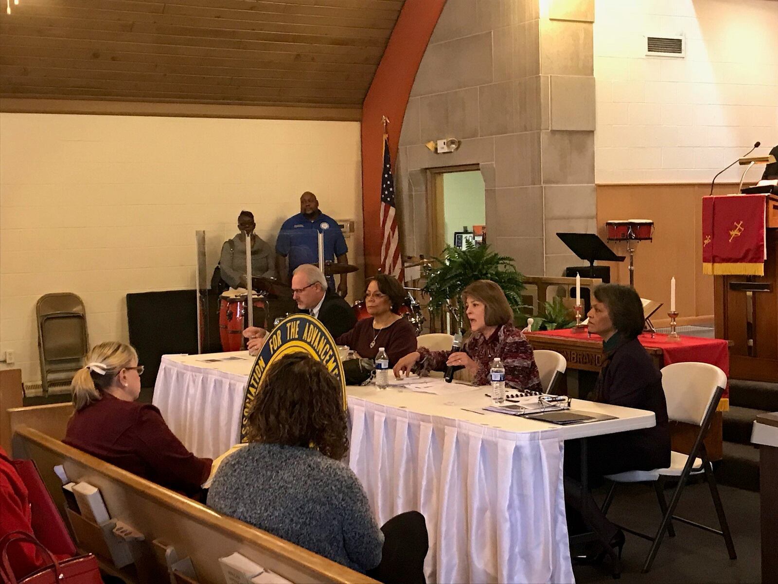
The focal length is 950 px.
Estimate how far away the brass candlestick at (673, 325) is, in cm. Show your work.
Endpoints: (673, 310), (673, 340)
Real size ≈ 16.9 cm
Size in pixels = 340 - 310 = 30 px
Depth = focal length × real size / size in pixels = 950 × 16.9 / 30 = 535.2 cm
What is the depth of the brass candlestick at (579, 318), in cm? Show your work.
Endpoints: (580, 305), (578, 332)
Real size ≈ 17.6 cm
Size in pixels = √((580 - 578)² + (332 - 305)²) = 27 px
Depth = focal length × real size / size in pixels = 950 × 17.6 / 27 = 619.3 cm
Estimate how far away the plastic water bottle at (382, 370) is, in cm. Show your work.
Endpoints: (381, 347), (382, 388)
Real size ≈ 19.2 cm
Size in pixels = √((382 - 381)² + (388 - 347)²) = 41 px
Depth = focal length × real size / size in pixels = 950 × 19.2 / 41 = 444.9 cm
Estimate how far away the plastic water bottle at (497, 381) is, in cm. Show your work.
Endpoints: (497, 357), (498, 404)
Real size ≈ 19.1 cm
Size in pixels = √((498 - 497)² + (404 - 357)²) = 47 px
Depth = focal length × real size / size in pixels = 950 × 19.1 / 47 = 386.1 cm
